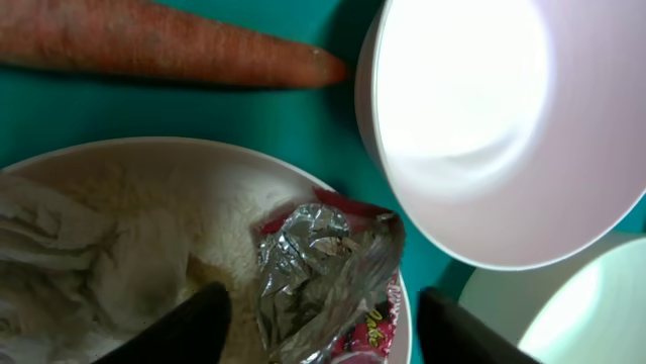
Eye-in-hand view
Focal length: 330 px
estimated depth of the orange carrot at (162, 46) (m): 0.09
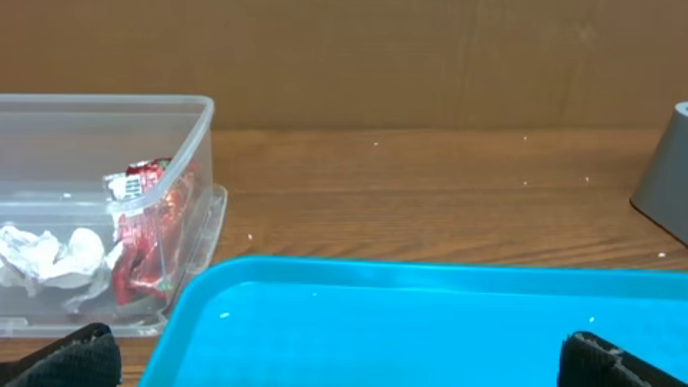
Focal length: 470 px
estimated depth of pixel (323, 93) (m): 0.60
